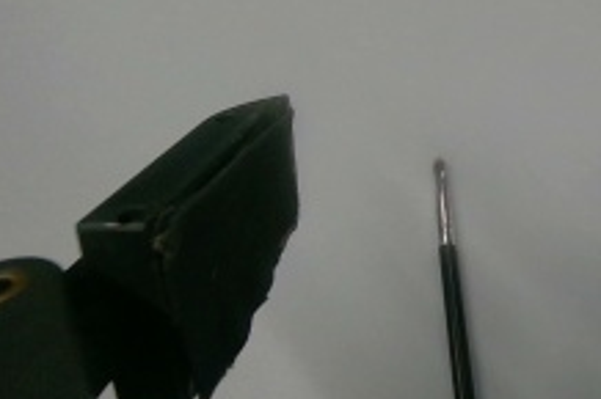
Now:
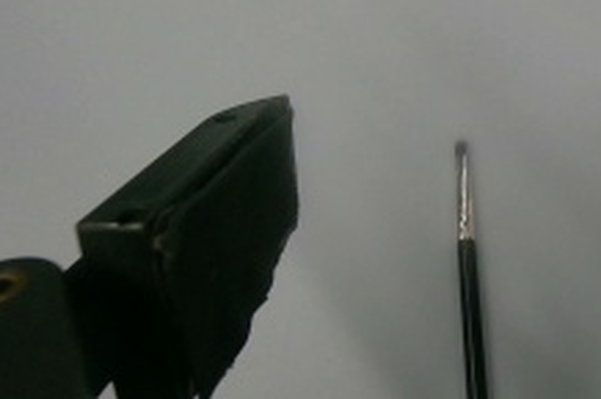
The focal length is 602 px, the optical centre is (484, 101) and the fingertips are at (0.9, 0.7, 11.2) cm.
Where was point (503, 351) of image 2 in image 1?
[489, 352]
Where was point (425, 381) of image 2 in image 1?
[412, 382]
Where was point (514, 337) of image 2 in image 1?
[499, 338]
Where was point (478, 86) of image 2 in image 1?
[454, 110]
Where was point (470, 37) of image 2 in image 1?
[445, 69]
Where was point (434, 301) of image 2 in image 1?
[418, 305]
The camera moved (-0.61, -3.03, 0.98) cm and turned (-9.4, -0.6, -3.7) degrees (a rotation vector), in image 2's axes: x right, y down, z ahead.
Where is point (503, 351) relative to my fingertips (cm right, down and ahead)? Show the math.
Match in image 1: (489, 352)
Lens distortion: small
Without the rotation = (489, 352) rotated by (9.4, 0.6, 3.7) degrees = (483, 243)
Shift in y = 243 - 351 = -108 px
Pixels from centre = 243 - 101 = 142 px
Depth = (focal length * move down - pixels from centre * move ahead) / shift = (602 * (-3.03) - 142 * 0.98) / (-108) = (-1824.06 - 139.16) / (-108) = -1963.22 / (-108) = 18.2 cm
Right of the camera = (x - centre x) * depth / focal length = (503 - 484) * 18.2 / 602 = 0.6 cm
Down from the camera = (y - centre y) * depth / focal length = (351 - 101) * 18.2 / 602 = 7.6 cm
From the fingertips = (right, down, depth) - fingertips = (0.6, 7.6, 18.2) - (0.9, 0.7, 11.2) = (-0.3, 6.9, 7.0) cm
Between the fingers? no
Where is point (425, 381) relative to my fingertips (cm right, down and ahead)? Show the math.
Match in image 1: (412, 382)
Lens distortion: small
Without the rotation = (412, 382) rotated by (9.4, 0.6, 3.7) degrees = (409, 265)
Shift in y = 265 - 381 = -116 px
Pixels from centre = 265 - 101 = 164 px
Depth = (focal length * move down - pixels from centre * move ahead) / shift = (602 * (-3.03) - 164 * 0.98) / (-116) = (-1824.06 - 160.72) / (-116) = -1984.78 / (-116) = 17.1 cm
Right of the camera = (x - centre x) * depth / focal length = (425 - 484) * 17.1 / 602 = -1.7 cm
Down from the camera = (y - centre y) * depth / focal length = (381 - 101) * 17.1 / 602 = 8.0 cm
From the fingertips = (right, down, depth) - fingertips = (-1.7, 8.0, 17.1) - (0.9, 0.7, 11.2) = (-2.6, 7.3, 5.9) cm
Between the fingers? no
